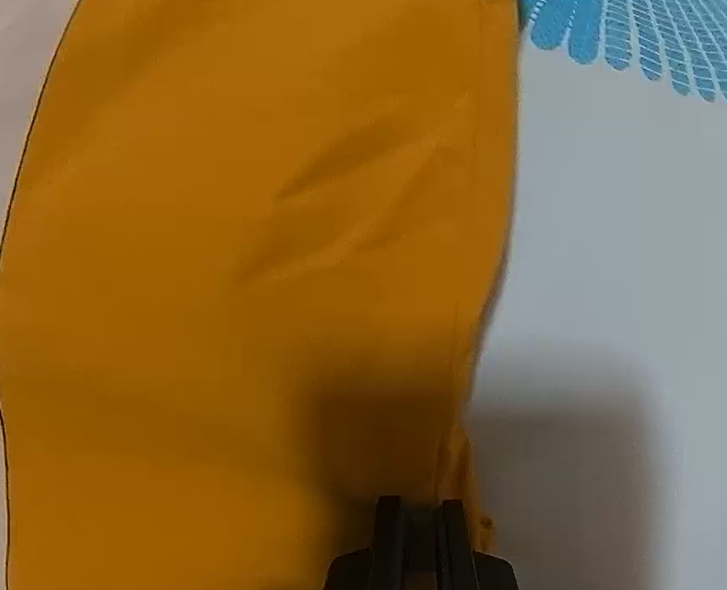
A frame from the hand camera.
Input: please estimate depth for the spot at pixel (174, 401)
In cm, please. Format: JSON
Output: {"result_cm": 11.2}
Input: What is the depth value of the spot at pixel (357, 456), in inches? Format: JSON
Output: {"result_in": 4.2}
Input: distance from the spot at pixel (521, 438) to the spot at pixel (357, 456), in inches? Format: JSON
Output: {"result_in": 2.0}
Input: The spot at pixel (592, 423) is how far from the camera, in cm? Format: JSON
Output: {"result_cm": 13.1}
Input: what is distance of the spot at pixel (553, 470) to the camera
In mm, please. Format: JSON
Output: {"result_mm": 128}
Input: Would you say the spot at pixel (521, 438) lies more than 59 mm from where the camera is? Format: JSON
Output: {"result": true}
